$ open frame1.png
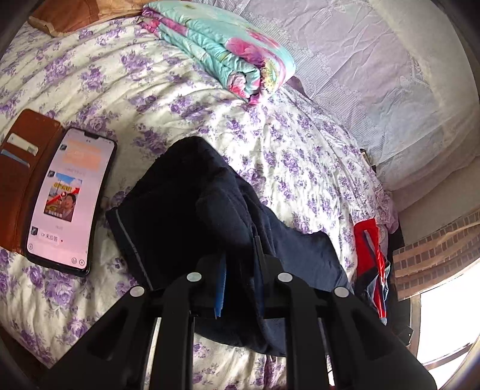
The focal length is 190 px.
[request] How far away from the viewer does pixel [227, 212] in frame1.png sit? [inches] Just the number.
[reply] 4
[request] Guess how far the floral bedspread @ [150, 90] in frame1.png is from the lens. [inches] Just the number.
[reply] 9
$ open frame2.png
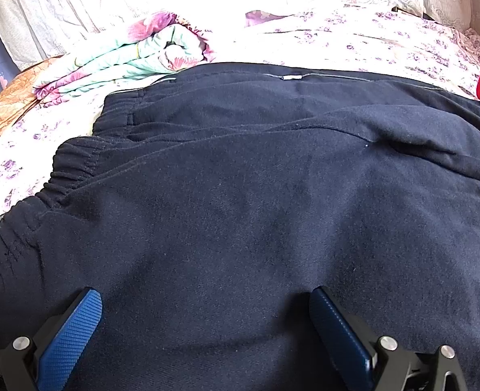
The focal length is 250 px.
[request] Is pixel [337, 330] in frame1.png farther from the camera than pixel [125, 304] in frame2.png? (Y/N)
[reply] N
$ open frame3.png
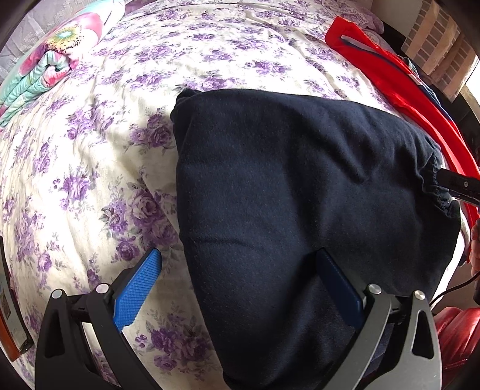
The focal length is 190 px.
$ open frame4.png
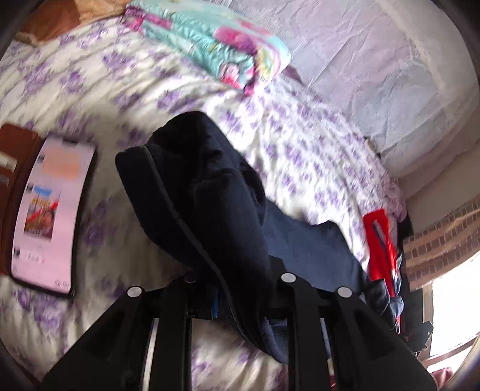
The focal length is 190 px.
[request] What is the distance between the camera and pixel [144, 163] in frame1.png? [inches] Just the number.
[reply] 8
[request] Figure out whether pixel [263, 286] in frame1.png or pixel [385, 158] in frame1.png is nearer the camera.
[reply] pixel [263, 286] in frame1.png
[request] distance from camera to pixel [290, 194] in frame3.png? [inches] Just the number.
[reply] 4
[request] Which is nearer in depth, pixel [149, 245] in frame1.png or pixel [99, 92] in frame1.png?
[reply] pixel [149, 245] in frame1.png
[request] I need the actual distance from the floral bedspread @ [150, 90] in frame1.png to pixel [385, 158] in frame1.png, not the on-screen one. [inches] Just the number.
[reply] 37
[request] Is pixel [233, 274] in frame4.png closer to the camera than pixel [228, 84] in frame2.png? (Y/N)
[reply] Y
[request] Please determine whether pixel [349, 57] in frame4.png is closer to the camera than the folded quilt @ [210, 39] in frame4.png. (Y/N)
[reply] N
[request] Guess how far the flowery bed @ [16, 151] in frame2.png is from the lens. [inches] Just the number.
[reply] 10
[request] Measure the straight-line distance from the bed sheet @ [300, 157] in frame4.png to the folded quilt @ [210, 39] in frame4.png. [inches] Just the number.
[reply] 13
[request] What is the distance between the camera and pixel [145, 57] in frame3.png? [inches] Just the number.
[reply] 8
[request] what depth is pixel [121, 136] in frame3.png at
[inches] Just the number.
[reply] 6
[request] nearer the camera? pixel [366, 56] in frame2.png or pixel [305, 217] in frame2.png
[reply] pixel [305, 217] in frame2.png
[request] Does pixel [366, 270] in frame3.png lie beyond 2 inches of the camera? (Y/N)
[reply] Y
